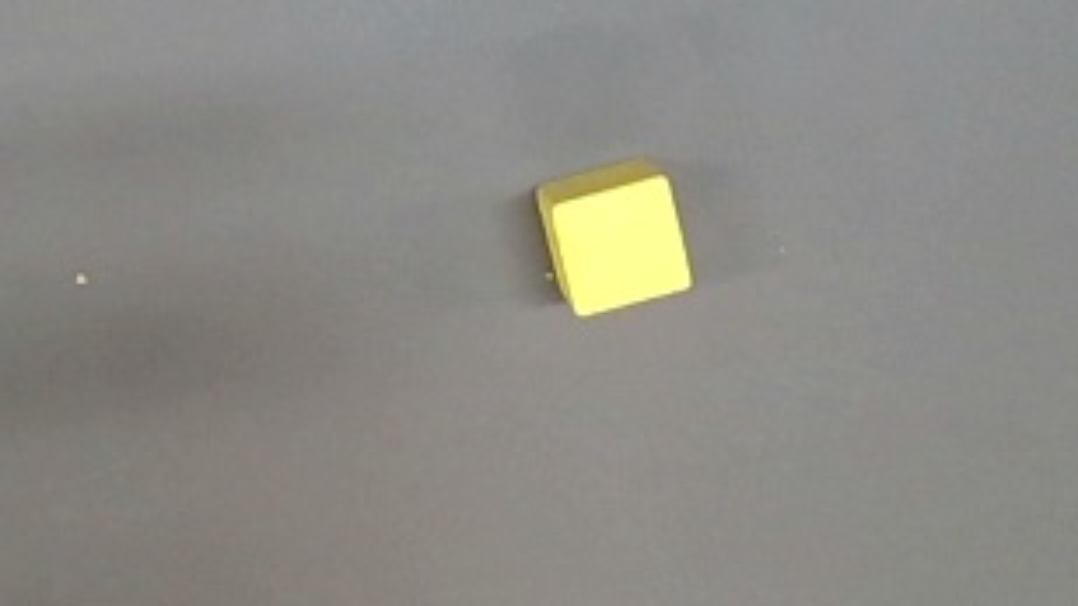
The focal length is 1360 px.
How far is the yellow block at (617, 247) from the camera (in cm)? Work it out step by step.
Physical size ~ 5.7 cm
Opposite edges: (598, 169), (631, 302)
Apparent size = sqrt((631 - 598)**2 + (302 - 169)**2) = 137 px
Distance = focal length * physical size / apparent size = 1360 * 5.7 / 137 = 56.6 cm
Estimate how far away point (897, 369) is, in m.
0.605
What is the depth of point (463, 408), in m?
0.612
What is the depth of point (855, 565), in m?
0.620
